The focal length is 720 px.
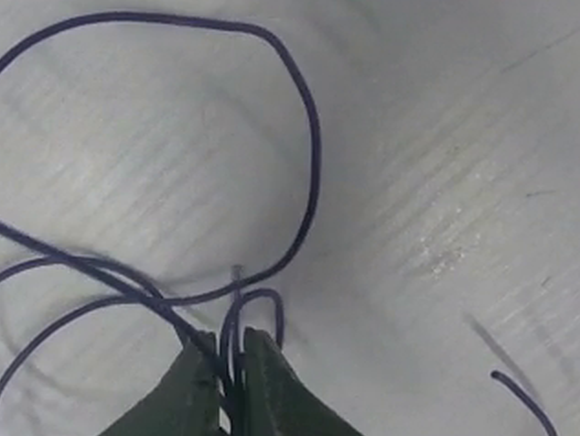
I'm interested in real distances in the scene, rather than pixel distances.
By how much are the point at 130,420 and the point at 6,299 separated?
0.088 meters

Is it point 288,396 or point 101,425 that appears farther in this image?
point 101,425

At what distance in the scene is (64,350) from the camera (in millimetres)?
171

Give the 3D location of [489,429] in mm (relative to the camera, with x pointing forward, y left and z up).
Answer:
(175, -48, -52)

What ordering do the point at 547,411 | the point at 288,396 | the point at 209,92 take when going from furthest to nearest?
the point at 547,411, the point at 209,92, the point at 288,396

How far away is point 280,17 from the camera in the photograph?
5.73 inches

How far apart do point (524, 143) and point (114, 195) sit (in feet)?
0.290

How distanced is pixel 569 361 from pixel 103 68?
4.88 inches

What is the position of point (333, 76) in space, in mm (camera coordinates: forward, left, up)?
(149, -9, 29)

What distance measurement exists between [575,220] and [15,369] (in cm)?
13.6

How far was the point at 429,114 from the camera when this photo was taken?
5.95 inches

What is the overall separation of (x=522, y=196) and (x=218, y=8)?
7.5 centimetres

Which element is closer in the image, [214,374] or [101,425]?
[214,374]

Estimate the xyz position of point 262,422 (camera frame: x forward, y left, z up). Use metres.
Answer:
(0.096, 0.004, -0.028)

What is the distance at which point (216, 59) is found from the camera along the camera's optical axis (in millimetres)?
149

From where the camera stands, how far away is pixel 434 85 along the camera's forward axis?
0.490 feet

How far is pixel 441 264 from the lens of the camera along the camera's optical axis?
0.161 m

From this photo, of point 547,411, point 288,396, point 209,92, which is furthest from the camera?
point 547,411

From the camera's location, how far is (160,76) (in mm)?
150

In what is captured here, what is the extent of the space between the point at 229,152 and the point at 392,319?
5.4 centimetres

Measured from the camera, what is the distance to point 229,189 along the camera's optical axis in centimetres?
15.7

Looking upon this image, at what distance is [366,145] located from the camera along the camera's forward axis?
0.504ft
